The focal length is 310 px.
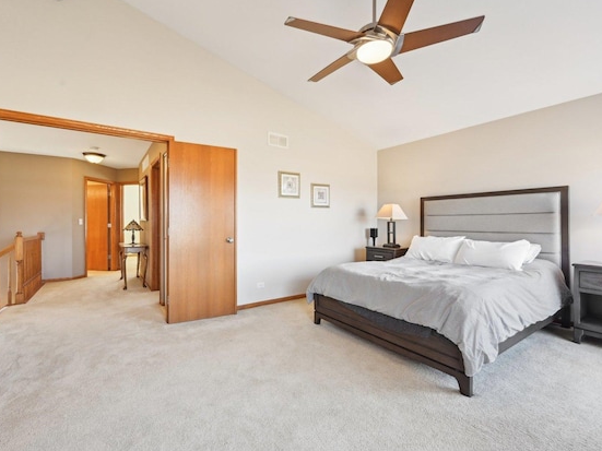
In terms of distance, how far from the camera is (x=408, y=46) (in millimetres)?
2244

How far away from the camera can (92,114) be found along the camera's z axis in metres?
2.98

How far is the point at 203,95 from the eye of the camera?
372 cm

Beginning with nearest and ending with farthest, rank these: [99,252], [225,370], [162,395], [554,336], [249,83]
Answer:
1. [162,395]
2. [225,370]
3. [554,336]
4. [249,83]
5. [99,252]

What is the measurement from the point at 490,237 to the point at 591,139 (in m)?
1.43

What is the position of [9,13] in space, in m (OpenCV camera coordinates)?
(-2.60, -1.89, 2.56)

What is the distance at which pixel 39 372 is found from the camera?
2328mm

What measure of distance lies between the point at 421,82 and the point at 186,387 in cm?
384

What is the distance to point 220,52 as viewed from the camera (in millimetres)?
3739

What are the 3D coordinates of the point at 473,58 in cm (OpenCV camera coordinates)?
(169, -165, 313)

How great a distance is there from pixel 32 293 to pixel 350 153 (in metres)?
5.59

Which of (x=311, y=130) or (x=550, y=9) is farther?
(x=311, y=130)

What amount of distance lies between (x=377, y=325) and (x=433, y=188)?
2864 millimetres

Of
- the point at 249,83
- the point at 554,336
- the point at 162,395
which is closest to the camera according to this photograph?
the point at 162,395

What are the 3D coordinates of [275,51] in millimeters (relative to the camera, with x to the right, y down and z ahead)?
(-298, -2004, 3518)

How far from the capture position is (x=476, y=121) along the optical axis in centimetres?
424

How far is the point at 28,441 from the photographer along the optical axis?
1602mm

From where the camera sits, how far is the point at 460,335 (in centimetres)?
213

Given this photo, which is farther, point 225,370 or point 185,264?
point 185,264

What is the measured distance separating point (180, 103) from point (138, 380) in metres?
2.93

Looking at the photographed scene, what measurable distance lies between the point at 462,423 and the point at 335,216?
11.3ft

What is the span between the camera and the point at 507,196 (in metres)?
4.02

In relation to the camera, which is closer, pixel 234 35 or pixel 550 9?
pixel 550 9
